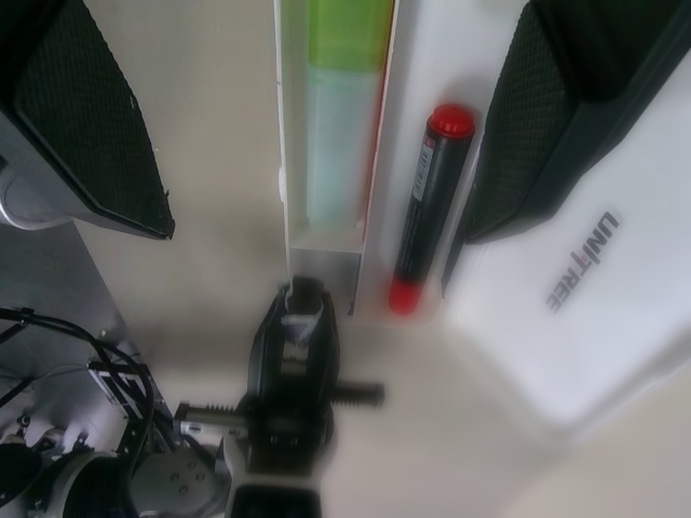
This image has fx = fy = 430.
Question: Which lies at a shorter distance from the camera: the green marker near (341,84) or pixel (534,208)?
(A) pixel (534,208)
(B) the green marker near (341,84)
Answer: (A)

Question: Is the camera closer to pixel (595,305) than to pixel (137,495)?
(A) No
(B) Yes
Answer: (B)

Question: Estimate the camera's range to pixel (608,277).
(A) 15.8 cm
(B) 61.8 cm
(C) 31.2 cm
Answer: (A)

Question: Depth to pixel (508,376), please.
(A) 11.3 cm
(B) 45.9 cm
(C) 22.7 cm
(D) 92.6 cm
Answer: (C)

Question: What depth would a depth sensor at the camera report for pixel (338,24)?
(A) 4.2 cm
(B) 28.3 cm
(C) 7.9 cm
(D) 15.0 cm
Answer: (D)

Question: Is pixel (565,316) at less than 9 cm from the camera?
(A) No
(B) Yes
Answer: (A)

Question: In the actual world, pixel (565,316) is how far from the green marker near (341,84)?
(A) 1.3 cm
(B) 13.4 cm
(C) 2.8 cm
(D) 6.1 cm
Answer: (B)

